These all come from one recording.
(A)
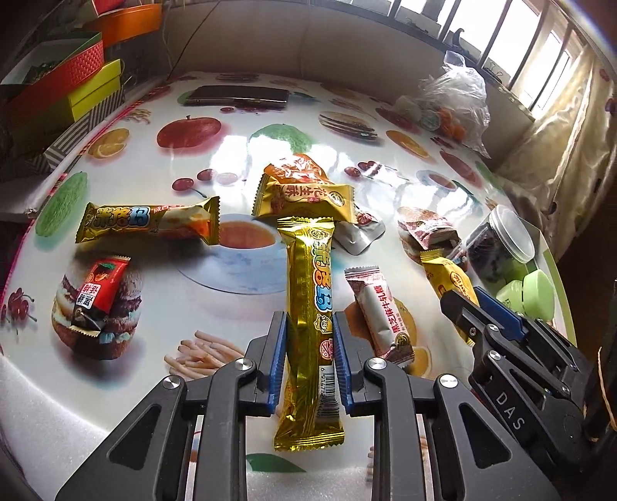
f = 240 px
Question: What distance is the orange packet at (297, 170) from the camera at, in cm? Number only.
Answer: 22

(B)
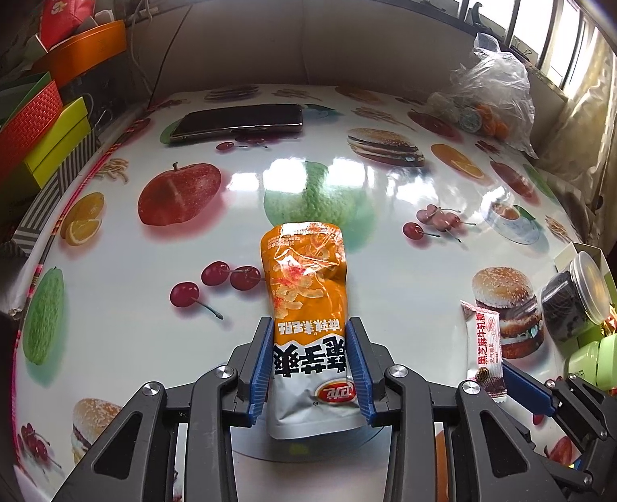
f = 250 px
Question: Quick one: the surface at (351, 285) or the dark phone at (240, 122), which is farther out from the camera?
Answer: dark phone at (240, 122)

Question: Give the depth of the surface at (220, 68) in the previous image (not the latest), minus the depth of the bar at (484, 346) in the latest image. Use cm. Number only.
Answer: 27

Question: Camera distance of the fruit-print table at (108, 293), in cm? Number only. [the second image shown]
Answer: 14

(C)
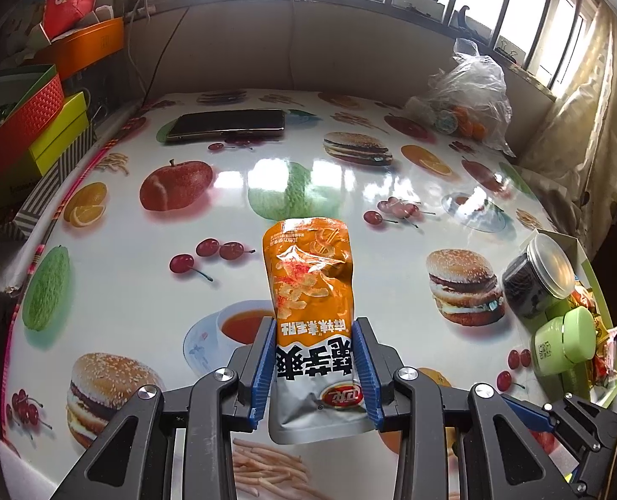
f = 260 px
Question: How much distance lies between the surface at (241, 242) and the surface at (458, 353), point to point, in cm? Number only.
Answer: 20

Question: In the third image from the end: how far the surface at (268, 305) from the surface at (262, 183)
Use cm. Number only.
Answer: 10

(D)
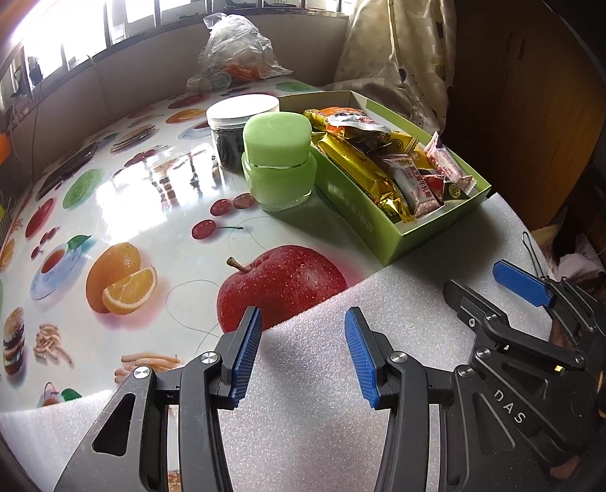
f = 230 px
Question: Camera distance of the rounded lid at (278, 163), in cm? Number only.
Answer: 15

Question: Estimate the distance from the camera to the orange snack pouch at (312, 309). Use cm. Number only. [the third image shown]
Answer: 12

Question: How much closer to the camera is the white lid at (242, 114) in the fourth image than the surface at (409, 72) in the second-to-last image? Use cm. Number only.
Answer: 27

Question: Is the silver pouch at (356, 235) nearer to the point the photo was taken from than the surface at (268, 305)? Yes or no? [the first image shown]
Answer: no

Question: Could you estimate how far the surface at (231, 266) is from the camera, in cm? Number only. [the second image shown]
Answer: 16

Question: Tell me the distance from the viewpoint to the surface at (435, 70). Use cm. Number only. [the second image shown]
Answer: 37

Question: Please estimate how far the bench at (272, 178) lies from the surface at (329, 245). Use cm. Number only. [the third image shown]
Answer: 14

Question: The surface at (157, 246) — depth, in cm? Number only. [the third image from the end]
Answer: 16

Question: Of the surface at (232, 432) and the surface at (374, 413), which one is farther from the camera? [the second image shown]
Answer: surface at (232, 432)

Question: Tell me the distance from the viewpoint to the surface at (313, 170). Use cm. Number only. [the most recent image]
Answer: 17

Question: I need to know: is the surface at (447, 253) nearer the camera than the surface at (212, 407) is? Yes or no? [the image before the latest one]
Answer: no

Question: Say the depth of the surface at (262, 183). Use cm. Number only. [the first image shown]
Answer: 19

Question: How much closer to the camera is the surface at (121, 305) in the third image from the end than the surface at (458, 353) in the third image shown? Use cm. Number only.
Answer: 3

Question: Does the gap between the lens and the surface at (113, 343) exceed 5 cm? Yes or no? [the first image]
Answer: yes

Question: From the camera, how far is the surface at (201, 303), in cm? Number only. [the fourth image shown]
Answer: 14

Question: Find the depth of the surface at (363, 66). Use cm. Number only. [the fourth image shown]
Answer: 55

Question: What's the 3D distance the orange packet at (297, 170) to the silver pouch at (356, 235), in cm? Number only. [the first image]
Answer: 9

